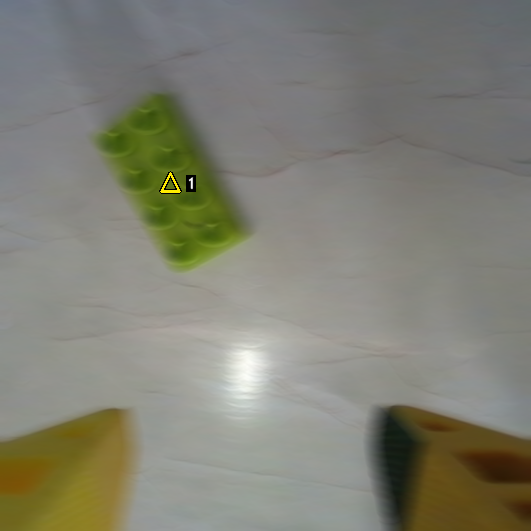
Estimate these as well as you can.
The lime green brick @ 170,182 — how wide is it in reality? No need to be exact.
32 millimetres
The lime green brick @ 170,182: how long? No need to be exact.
62 millimetres
